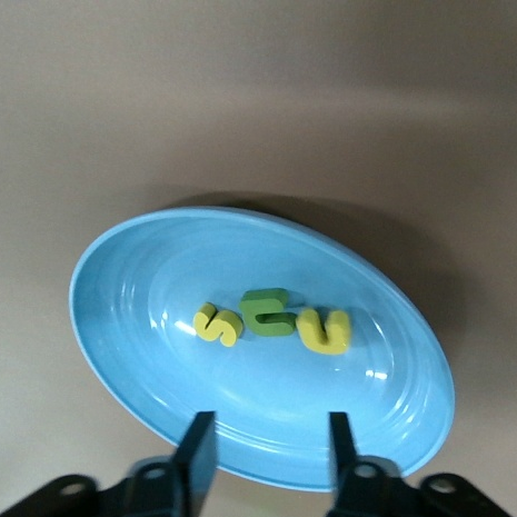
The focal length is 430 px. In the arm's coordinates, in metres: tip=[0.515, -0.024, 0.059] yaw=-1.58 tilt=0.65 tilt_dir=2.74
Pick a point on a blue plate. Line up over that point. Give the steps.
Blue plate: at (142, 280)
Going straight down, the gripper lands at: (303, 342)
Gap right in the image ≈ -0.084 m
Gap up in the image ≈ 0.014 m
Image right, in the arm's axes = (cos(yaw), sin(yaw)) = (cos(-1.58), sin(-1.58)) = (-0.009, -1.000)
Image up, in the arm's axes = (-sin(yaw), cos(yaw)) = (1.000, -0.009)
Move = gap right × image right + gap up × image up = -0.084 × (-0.009, -1.000) + 0.014 × (1.000, -0.009) = (0.015, 0.084) m
New position = tip + move = (0.515, -0.024) + (0.015, 0.084) = (0.530, 0.060) m
Length of the move = √(0.015² + 0.084²) = 0.085 m
Lined up before the move (within 0.02 m)? 0.085 ≥ 0.02, so no
